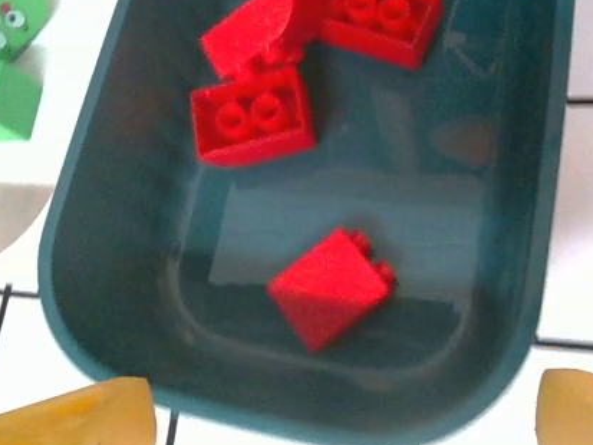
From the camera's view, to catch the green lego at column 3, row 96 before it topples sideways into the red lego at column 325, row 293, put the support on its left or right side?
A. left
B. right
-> B.
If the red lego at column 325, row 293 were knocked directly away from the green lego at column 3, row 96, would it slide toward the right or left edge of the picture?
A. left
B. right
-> B.
